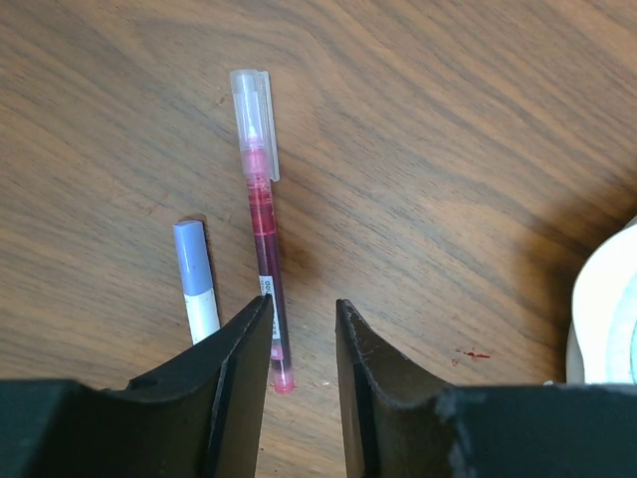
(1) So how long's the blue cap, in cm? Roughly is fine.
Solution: 3 centimetres.
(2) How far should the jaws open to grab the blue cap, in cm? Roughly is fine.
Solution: 1 centimetre.
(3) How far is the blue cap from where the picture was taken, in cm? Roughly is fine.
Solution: 16 centimetres.
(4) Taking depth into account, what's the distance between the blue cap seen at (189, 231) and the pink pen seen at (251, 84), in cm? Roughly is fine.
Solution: 6 centimetres.
